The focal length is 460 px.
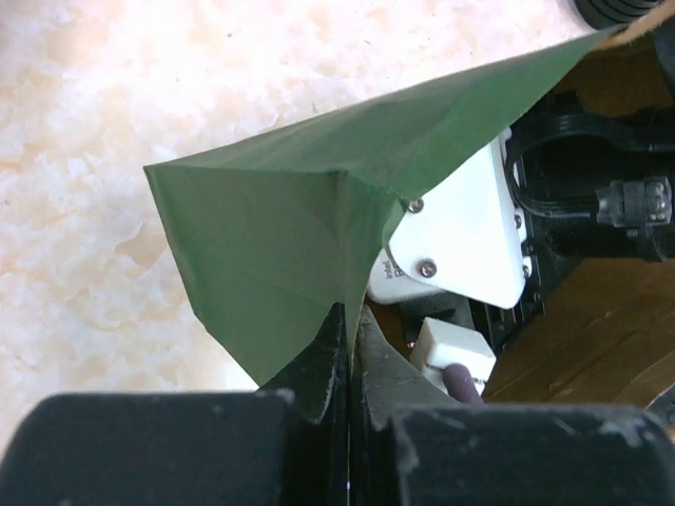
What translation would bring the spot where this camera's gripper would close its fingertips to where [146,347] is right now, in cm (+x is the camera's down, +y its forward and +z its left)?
(5.3, 20.2, 15.0)

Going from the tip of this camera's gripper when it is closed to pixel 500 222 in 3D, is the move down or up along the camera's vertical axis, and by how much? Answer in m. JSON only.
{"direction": "up", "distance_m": 0.028}

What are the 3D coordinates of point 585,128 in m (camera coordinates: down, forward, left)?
(-0.043, 0.155, -0.086)

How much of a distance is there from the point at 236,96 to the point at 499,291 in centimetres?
32.9

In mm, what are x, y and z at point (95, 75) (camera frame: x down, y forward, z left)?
(-144, 372, 196)

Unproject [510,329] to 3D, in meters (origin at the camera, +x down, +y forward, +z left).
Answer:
(0.032, 0.185, -0.072)

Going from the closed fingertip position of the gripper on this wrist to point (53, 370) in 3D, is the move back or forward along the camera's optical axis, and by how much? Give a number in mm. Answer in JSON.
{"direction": "forward", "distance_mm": 184}

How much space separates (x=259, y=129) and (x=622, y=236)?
1.013ft

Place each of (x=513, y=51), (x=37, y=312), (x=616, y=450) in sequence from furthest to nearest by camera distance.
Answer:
(x=513, y=51)
(x=37, y=312)
(x=616, y=450)

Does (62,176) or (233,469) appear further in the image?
(62,176)

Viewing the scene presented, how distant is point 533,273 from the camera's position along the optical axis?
17.9 cm

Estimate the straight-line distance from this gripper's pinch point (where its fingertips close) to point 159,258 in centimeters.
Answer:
25.8

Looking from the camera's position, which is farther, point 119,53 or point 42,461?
point 119,53

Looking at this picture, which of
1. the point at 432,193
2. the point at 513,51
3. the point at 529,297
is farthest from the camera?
the point at 513,51

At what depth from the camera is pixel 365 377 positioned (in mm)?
85

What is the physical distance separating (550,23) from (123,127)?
45.7 centimetres

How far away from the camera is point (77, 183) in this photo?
35.7 centimetres

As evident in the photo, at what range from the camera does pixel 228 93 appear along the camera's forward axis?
39.7 centimetres

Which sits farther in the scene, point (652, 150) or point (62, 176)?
point (62, 176)

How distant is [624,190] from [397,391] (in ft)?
0.407

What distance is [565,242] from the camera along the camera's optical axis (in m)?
0.179

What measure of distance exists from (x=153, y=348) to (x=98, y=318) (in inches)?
1.80

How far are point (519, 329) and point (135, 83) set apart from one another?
1.157 feet

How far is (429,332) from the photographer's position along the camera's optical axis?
12.8 centimetres

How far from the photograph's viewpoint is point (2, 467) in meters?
0.032

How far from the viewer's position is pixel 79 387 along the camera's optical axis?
33.6 centimetres

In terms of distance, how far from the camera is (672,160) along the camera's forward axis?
0.146 m
